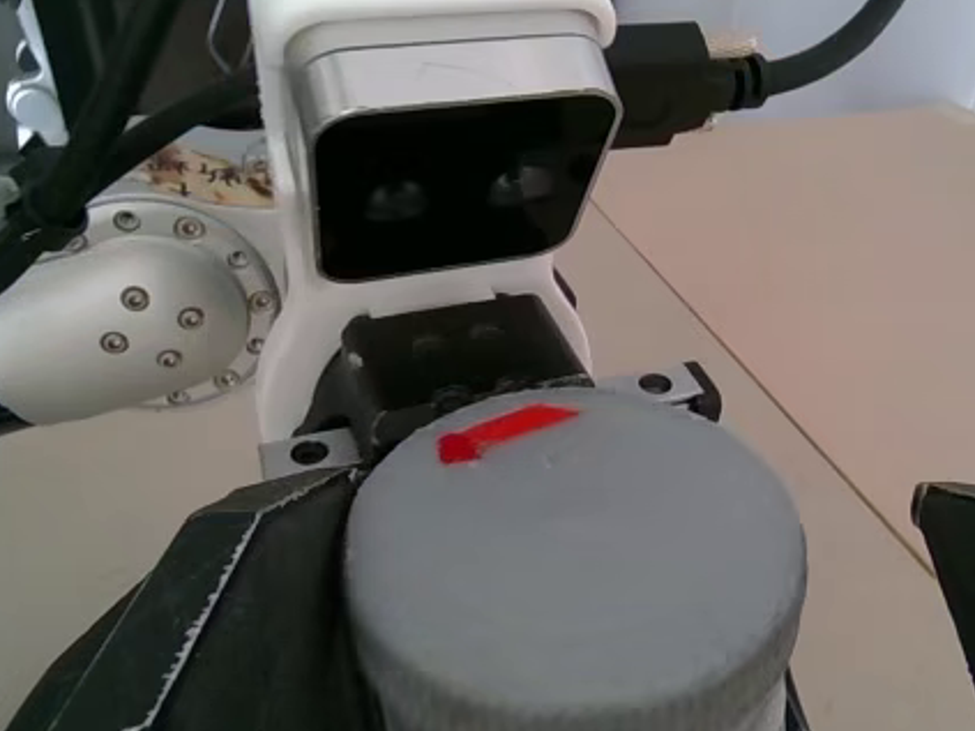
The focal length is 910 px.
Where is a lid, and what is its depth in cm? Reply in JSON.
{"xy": [572, 563], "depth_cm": 8.7}
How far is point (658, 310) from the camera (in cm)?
51.6
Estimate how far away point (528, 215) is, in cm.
13.5
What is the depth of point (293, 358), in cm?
15.3
